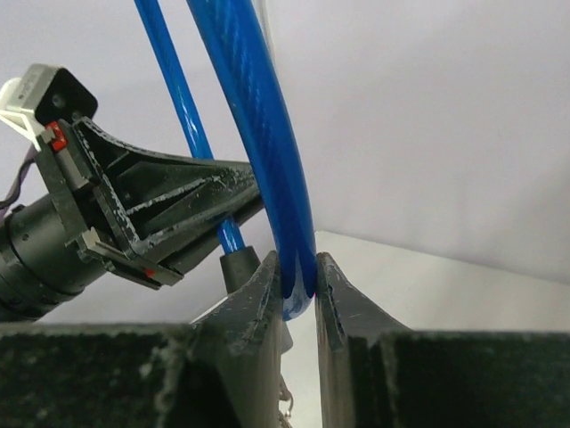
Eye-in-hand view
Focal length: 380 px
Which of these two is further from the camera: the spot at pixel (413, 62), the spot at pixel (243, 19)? spot at pixel (413, 62)
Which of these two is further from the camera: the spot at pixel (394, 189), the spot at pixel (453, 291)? spot at pixel (394, 189)
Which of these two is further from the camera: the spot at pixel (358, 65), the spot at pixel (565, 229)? spot at pixel (358, 65)
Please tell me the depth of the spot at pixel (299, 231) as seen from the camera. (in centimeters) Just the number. 11.0
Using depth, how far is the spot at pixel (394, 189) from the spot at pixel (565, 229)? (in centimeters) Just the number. 31.3
